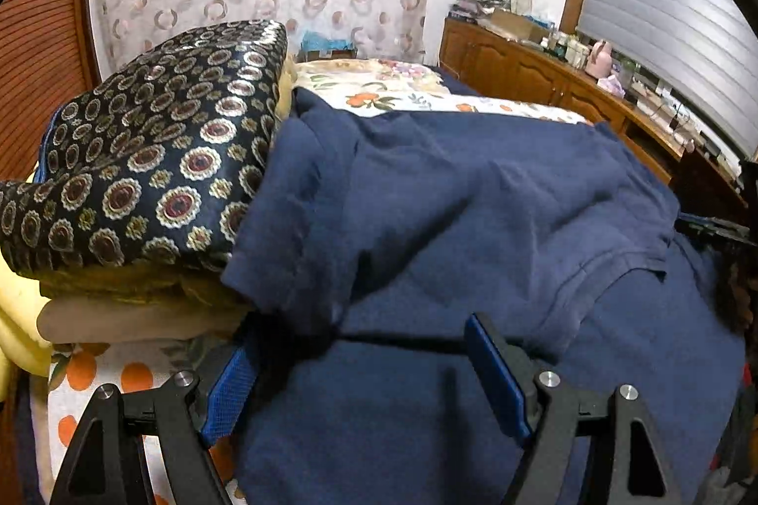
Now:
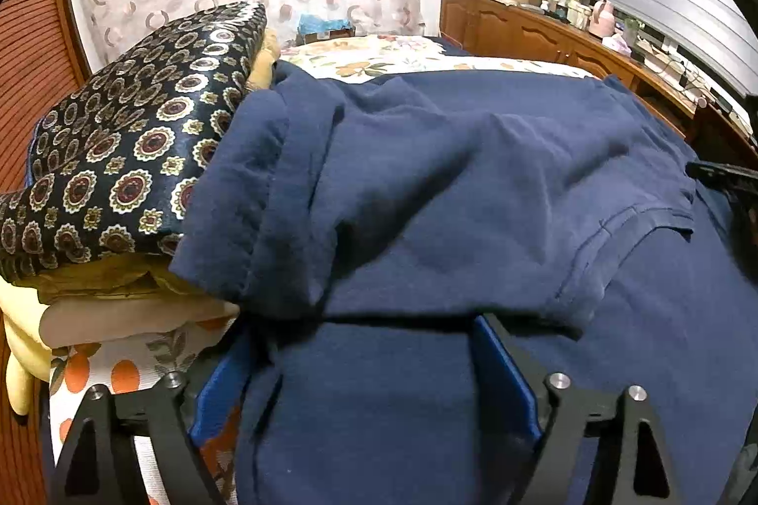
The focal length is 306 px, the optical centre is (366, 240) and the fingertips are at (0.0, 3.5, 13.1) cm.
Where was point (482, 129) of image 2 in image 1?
[482, 175]
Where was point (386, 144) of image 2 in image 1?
[398, 182]
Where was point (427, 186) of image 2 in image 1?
[432, 225]
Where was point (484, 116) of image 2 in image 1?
[484, 162]
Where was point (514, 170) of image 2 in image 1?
[508, 214]
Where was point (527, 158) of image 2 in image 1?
[520, 203]
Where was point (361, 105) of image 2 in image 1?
[372, 139]
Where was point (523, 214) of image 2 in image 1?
[514, 254]
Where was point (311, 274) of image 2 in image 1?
[334, 297]
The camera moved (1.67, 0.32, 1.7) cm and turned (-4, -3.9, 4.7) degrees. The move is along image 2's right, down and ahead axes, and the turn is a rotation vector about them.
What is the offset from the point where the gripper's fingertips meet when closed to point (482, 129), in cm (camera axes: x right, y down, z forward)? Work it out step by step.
Match in image 1: (482, 175)
Lens distortion: too large to triangulate
Depth by eye ~ 15.6 cm
Right of the camera ~ 6.6 cm
Down from the camera ~ -6.3 cm
From the fingertips = (right, down, depth) - fingertips = (6.6, -6.3, 15.6) - (0.0, 3.5, 13.1) = (6.6, -9.8, 2.5) cm
If I closed now, would that point be between the fingertips? no
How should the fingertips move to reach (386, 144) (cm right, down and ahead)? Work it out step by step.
Match in image 1: (398, 182)
Lens distortion: small
Without the rotation = (398, 182) rotated by (4, 3.9, -4.7) degrees = (414, 156)
Parallax in x = 414 - 386 = 28 px
Pixels from centre = 414 - 366 = 48 px
Depth = (focal length * move right - pixels from centre * move ahead) / parallax = (306 * 1.67 - 48 * 1.7) / 28 = (511.02 - 81.6) / 28 = 429.42 / 28 = 15.3 cm
Right of the camera ~ 1.1 cm
Down from the camera ~ -5.0 cm
From the fingertips = (right, down, depth) - fingertips = (1.1, -5.0, 15.3) - (0.0, 3.5, 13.1) = (1.1, -8.5, 2.2) cm
If I closed now, would that point be between the fingertips? no
